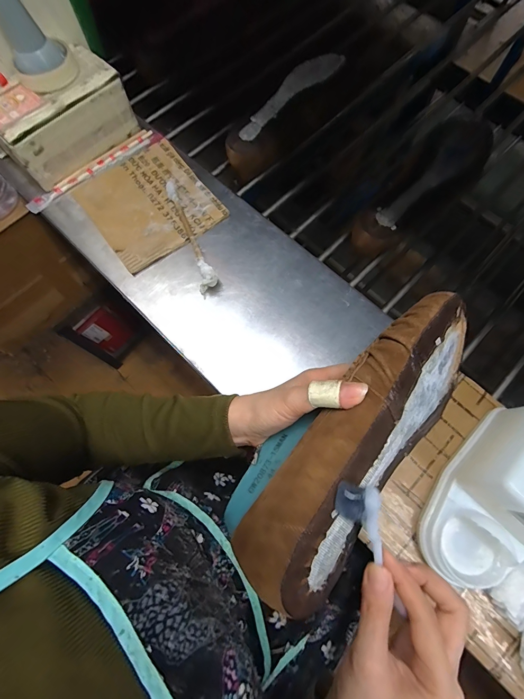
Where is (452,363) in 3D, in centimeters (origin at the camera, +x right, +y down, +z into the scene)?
(16.9, 1.2, 28.3)

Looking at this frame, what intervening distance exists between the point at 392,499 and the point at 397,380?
0.209 meters

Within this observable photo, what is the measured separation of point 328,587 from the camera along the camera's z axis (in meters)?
0.214

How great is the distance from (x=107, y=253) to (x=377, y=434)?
0.447m

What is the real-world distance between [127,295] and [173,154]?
264 mm

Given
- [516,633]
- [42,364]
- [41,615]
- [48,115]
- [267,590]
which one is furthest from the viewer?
[42,364]

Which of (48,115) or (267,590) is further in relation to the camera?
(48,115)

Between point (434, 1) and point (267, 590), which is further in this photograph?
point (434, 1)

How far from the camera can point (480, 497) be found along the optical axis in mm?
311

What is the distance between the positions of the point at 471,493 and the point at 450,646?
147 millimetres

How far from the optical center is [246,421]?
0.273m

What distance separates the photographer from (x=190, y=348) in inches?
16.91

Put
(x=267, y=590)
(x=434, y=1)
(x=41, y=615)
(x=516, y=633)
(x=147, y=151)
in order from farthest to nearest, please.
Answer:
(x=434, y=1) > (x=147, y=151) > (x=516, y=633) > (x=267, y=590) > (x=41, y=615)

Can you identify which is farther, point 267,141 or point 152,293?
point 267,141

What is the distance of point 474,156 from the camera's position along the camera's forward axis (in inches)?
19.56

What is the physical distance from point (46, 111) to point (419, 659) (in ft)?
2.402

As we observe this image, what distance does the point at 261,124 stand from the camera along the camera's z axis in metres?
0.543

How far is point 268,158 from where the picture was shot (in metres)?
0.551

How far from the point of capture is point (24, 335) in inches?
32.26

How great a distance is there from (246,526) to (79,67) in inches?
25.63

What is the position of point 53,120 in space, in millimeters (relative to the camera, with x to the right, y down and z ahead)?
(-304, -334, 467)

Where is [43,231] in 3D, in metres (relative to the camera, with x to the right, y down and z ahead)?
(-0.448, -0.241, 0.655)

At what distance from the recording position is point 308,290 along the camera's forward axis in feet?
1.492
